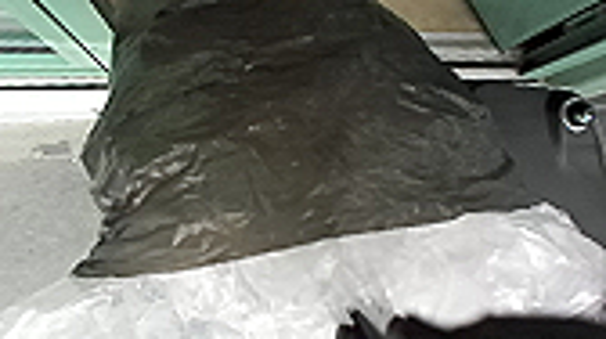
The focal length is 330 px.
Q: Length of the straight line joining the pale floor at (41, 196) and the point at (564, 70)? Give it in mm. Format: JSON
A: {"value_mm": 1242}
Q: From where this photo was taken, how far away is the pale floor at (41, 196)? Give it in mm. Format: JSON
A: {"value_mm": 649}
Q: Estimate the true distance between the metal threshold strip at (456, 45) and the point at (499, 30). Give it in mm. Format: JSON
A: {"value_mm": 115}
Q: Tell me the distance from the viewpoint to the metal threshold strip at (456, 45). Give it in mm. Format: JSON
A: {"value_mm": 850}
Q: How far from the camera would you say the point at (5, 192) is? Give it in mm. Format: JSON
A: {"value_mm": 641}
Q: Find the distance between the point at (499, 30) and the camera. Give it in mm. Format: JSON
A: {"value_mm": 844}
